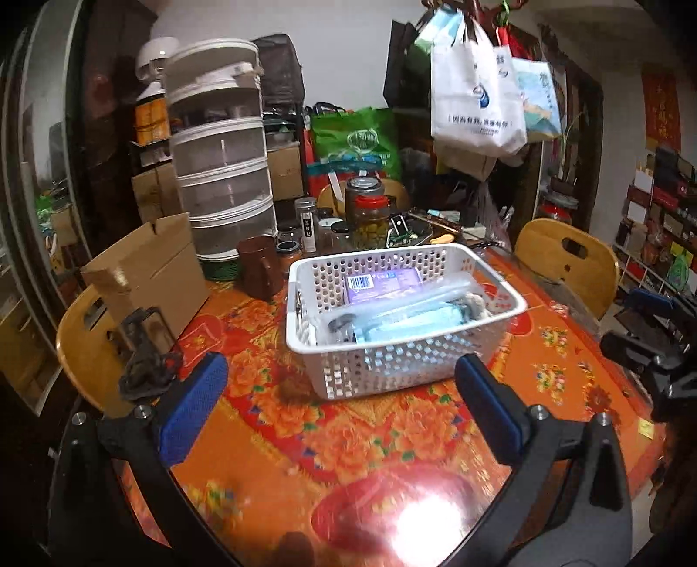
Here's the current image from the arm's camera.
What distance is the surface at column 464, row 133 from the camera at?
0.65 m
How far away does the surface at column 367, row 395 sit from the point where this was shot?
0.34 m
What's the depth to the surface at column 201, row 457?
0.25 m
What depth does the camera see the surface at column 475, row 305 at?
0.35 m
From where the camera sits, does the surface at column 556, row 271 lie nearer than the surface at column 160, row 242?
no
For this image, determine the depth of the surface at column 237, row 269.
0.62 m
